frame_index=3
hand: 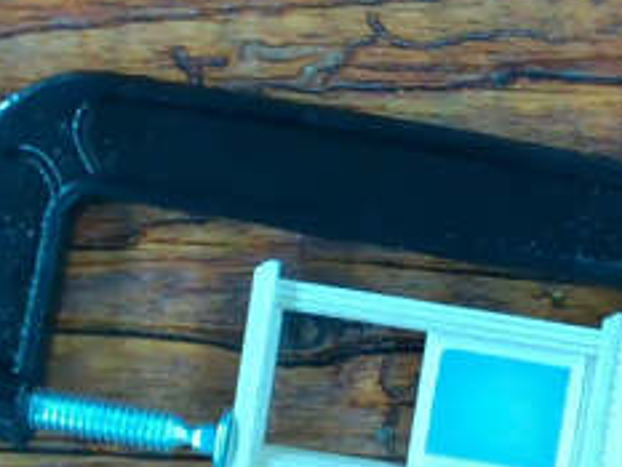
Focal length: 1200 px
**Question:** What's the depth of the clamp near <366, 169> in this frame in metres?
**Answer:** 0.424 meters

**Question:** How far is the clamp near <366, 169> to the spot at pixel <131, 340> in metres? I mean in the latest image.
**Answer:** 0.106 meters

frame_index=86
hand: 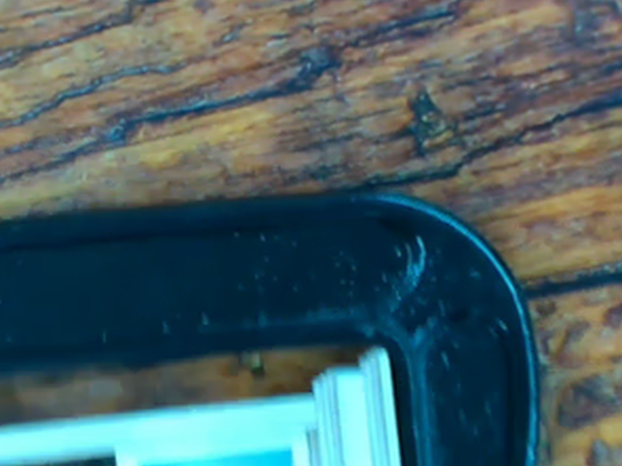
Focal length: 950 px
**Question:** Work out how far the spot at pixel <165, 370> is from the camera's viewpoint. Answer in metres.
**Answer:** 0.286 meters

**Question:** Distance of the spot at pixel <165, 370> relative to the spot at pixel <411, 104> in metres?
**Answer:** 0.108 meters

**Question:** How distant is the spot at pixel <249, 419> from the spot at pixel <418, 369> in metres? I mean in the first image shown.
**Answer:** 0.063 meters

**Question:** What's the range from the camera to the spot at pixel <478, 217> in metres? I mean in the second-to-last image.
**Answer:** 0.420 meters

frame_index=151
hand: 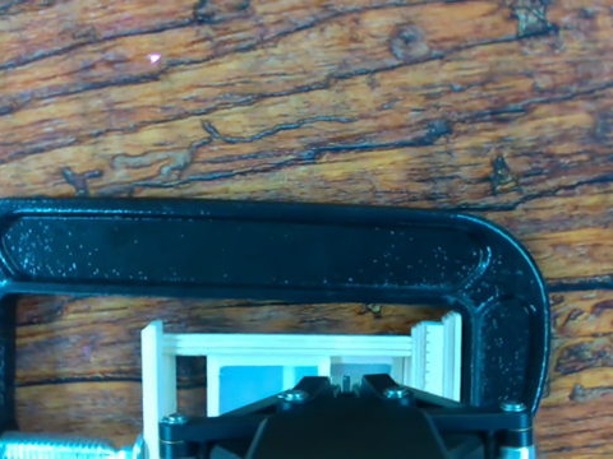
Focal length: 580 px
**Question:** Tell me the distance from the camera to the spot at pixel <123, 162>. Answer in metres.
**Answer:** 0.284 meters

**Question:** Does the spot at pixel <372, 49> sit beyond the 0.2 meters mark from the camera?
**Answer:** yes

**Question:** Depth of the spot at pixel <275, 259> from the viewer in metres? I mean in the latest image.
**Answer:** 0.268 meters

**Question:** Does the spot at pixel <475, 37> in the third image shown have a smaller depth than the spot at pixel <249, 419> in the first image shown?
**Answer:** yes

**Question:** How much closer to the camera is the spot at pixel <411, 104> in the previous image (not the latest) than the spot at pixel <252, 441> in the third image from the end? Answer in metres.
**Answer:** 0.138 meters

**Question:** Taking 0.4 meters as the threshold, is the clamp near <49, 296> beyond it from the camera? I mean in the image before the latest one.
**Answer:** no

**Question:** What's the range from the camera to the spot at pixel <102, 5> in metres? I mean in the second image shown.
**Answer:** 0.278 meters

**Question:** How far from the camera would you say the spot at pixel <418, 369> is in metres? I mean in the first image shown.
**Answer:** 0.434 meters

